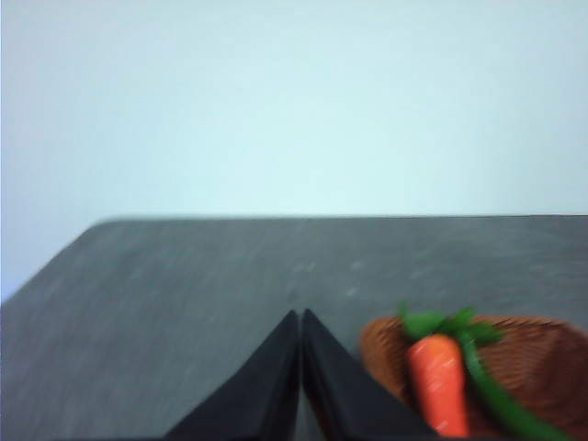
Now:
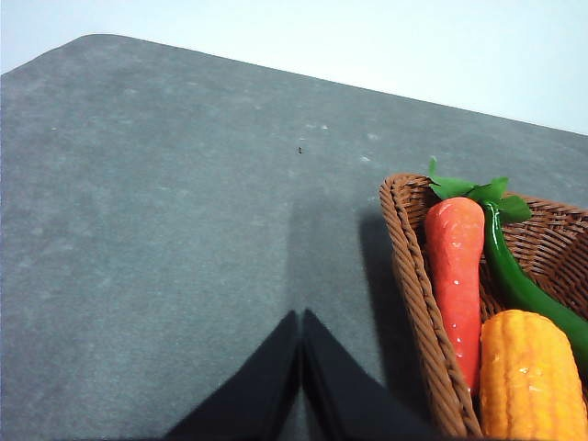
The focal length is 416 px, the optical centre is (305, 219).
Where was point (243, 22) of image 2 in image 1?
[227, 186]
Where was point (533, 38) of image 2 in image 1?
[479, 147]
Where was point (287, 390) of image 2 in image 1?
on the gripper
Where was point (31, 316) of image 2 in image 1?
out of view
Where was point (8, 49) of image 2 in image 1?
[25, 246]
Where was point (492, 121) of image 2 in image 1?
[466, 222]
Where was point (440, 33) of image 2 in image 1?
[397, 160]
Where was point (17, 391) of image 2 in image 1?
out of view
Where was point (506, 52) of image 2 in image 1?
[460, 163]
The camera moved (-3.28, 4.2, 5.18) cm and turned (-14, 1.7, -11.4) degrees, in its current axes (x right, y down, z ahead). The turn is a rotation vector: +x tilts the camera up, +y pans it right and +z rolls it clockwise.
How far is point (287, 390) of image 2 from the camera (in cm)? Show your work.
In image 1: it moves with the camera, so can't triangulate
Depth: about 9.0 cm
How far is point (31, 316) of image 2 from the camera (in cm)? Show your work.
In image 1: out of view, so can't triangulate
Depth: about 23.5 cm
